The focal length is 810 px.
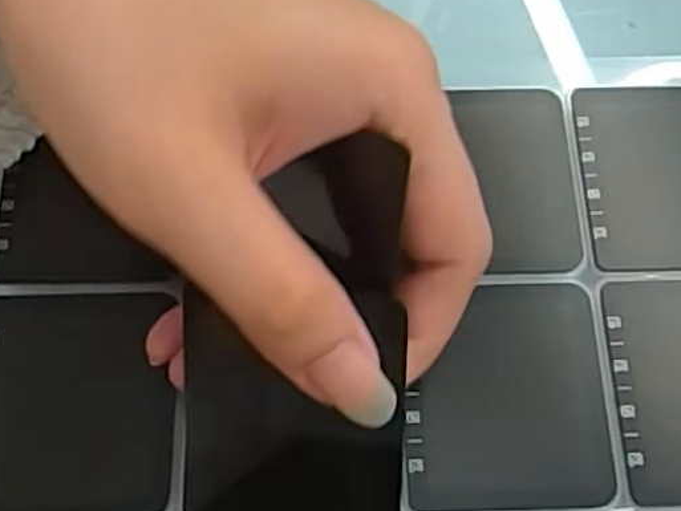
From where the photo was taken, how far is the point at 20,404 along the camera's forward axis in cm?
20.1

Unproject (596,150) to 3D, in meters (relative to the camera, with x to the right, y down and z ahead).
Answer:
(0.072, -0.029, 0.224)

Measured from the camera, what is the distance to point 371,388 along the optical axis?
0.17m

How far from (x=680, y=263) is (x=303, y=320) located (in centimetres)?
11.4

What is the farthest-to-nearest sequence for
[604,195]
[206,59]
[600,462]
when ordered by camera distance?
[604,195] > [600,462] > [206,59]

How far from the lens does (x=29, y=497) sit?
191 mm

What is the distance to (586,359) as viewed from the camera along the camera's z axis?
0.669 feet

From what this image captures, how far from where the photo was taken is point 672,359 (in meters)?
0.20

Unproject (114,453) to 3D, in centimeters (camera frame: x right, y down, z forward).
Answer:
(-5.4, 4.8, 19.7)

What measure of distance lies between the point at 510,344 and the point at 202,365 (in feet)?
0.27

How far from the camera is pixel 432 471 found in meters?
0.19

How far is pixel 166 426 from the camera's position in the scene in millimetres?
199

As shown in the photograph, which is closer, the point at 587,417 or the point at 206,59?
the point at 206,59

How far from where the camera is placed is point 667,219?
0.22m

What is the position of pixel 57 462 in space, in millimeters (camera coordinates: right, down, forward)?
(-68, 50, 196)

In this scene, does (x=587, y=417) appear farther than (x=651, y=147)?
No

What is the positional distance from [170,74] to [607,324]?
0.416 ft

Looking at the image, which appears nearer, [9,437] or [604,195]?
[9,437]

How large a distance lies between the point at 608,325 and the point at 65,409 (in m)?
0.14

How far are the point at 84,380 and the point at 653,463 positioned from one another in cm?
14.1

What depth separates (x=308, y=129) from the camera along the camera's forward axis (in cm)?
15.4

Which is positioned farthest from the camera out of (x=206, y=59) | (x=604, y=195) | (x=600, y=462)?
(x=604, y=195)

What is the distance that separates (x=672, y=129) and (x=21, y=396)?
0.19 meters
